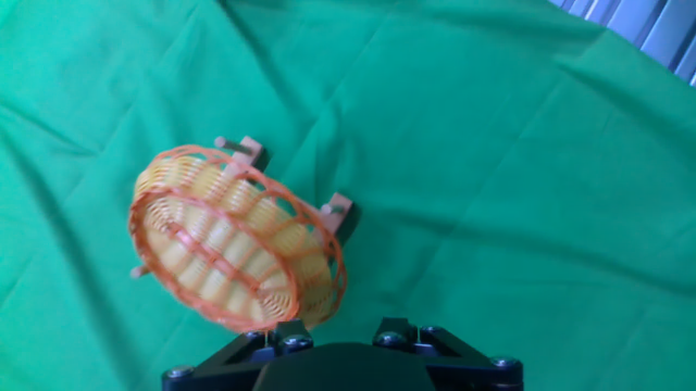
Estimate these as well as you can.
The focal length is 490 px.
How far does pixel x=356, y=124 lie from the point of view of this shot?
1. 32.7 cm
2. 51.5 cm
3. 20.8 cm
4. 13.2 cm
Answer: 2
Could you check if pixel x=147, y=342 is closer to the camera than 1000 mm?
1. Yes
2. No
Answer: 1
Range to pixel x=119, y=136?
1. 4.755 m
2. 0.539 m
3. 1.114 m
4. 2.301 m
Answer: 2
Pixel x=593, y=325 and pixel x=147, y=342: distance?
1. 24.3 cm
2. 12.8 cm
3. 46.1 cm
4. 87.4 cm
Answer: 3
